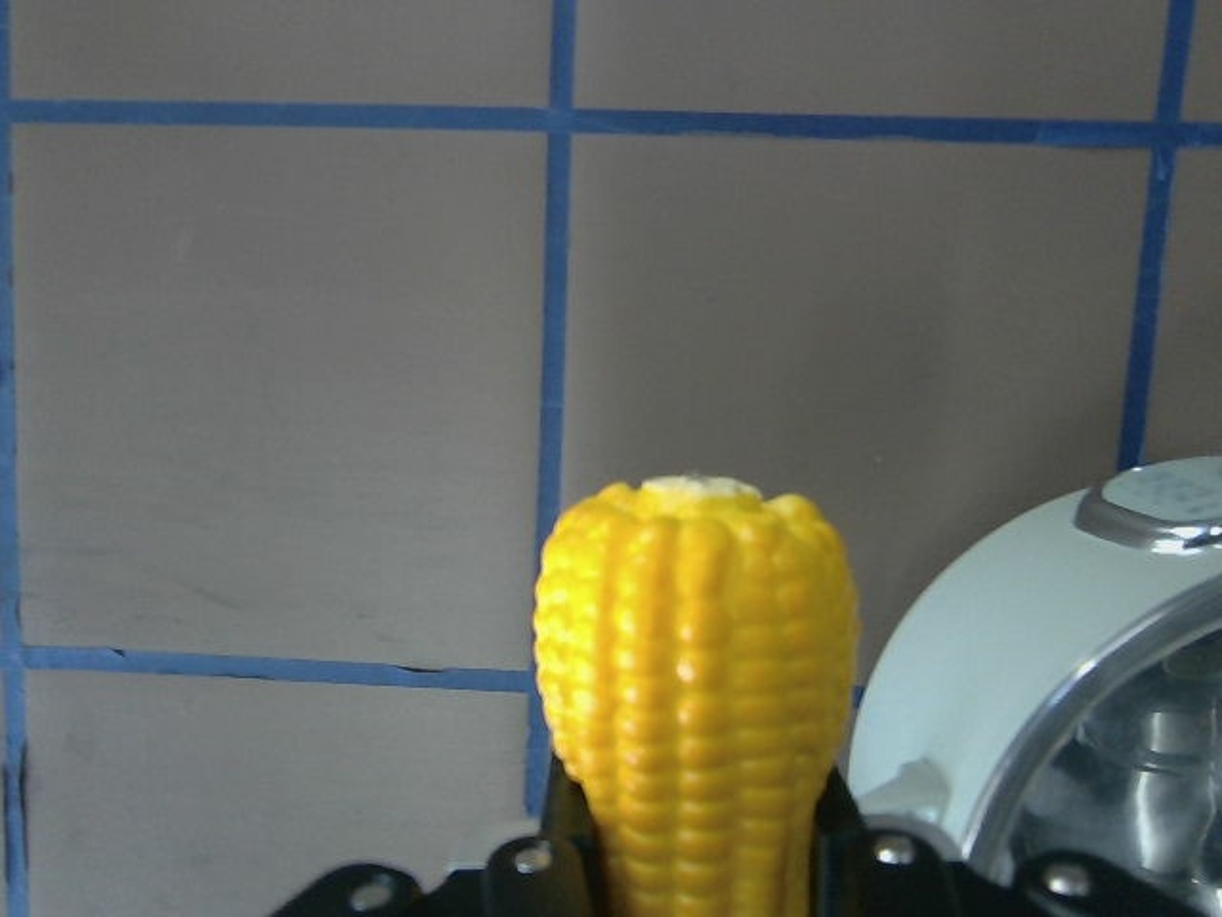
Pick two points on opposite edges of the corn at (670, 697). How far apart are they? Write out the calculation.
Actual span ≈ 4.5 cm
Edges: (541, 697), (850, 697)
Span in pixels = 850 - 541 = 309 px
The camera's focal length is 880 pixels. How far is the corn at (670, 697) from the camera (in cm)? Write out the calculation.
Distance from the camera = focal length * actual span / span in pixels = 880 * 4.5 / 309 = 12.8 cm
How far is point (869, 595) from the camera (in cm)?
37.5
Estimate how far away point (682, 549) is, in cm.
12.1
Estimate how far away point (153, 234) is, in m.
0.38
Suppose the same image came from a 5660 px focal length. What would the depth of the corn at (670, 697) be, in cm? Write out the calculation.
Distance from the camera = focal length * actual span / span in pixels = 5660 * 4.5 / 309 = 82.4 cm
